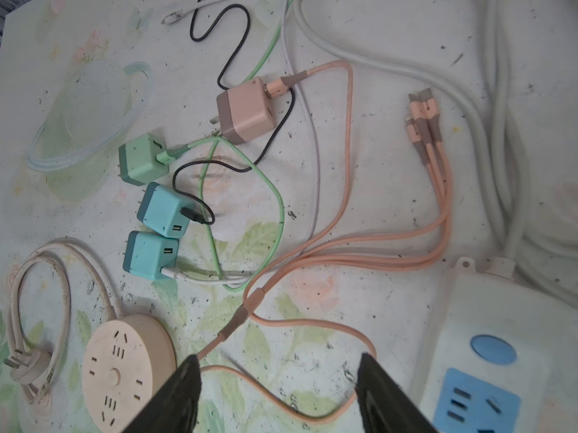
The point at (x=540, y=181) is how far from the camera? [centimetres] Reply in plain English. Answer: It's about 16.3 cm away.
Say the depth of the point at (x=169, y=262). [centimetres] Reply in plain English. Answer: Roughly 24.4 cm from the viewpoint.
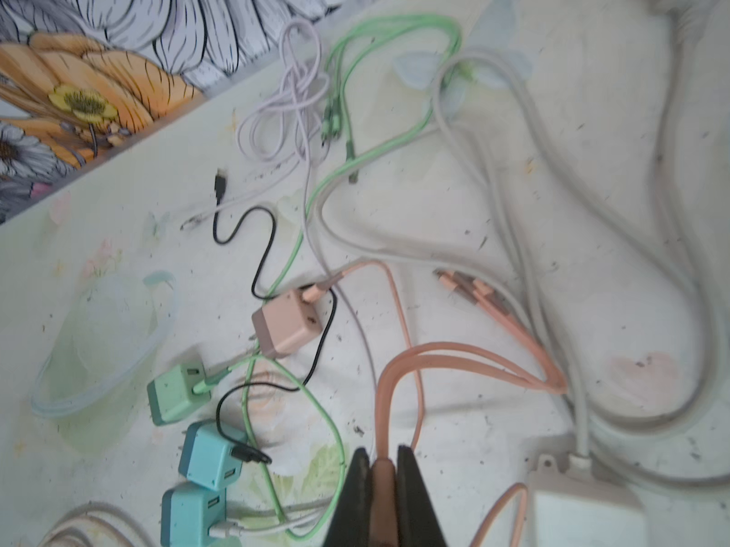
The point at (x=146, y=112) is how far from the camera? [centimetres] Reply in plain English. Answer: It's about 45.4 cm away.
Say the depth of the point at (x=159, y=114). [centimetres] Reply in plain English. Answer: Roughly 46.0 cm from the viewpoint.
